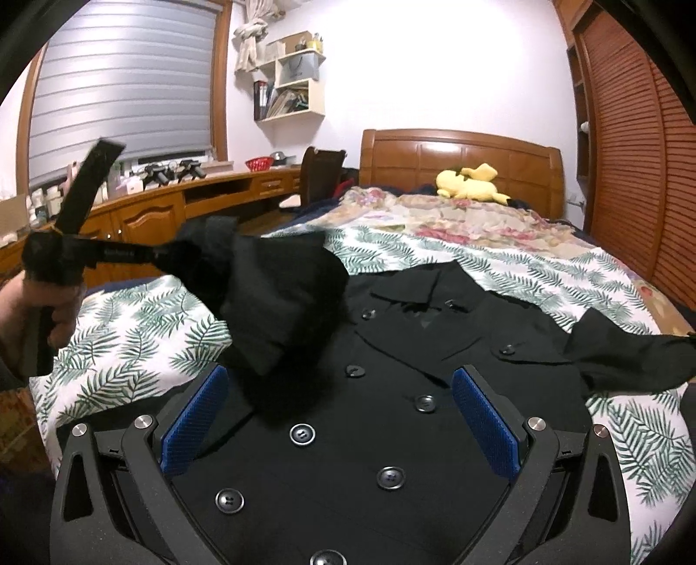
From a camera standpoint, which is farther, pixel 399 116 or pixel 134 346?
pixel 399 116

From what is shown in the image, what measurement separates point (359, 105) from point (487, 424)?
2.20m

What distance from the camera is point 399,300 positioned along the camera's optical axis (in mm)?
443

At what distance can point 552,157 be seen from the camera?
1238 millimetres

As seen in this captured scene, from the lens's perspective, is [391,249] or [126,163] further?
[126,163]

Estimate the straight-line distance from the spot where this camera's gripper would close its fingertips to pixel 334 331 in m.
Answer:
0.25

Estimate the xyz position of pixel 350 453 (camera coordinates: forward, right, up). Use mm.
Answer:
(203, 9, -146)

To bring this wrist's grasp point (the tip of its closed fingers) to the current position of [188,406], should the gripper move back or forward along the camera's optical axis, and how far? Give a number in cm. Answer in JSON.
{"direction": "back", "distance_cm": 5.2}

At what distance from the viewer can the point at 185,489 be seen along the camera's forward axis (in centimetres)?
14.3

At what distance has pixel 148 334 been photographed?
36.4cm

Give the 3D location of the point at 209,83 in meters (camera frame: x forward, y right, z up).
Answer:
(1.367, -0.980, 1.530)

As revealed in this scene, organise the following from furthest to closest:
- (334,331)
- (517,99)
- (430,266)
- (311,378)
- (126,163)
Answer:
1. (517,99)
2. (126,163)
3. (430,266)
4. (334,331)
5. (311,378)

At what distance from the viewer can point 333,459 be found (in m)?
0.20

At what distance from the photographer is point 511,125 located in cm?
132.5

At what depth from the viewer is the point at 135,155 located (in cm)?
110.9

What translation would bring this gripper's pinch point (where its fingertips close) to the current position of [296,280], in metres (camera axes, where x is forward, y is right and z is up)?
(0.107, -0.040, 0.043)

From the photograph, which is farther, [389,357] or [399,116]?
[399,116]

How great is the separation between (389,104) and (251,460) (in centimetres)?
214.6

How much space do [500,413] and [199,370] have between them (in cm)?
34.6

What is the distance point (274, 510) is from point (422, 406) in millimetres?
175

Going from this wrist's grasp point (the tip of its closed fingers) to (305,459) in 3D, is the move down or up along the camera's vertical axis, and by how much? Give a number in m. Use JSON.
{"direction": "down", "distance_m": 0.113}

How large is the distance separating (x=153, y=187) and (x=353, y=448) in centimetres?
147.4

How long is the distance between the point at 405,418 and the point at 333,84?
230.9cm

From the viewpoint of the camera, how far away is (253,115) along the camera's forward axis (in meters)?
1.82

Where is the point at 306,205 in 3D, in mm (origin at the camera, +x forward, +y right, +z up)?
(1349, -179, 436)

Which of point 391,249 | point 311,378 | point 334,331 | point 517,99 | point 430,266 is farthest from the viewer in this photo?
point 517,99

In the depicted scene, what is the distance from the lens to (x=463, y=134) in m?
1.48
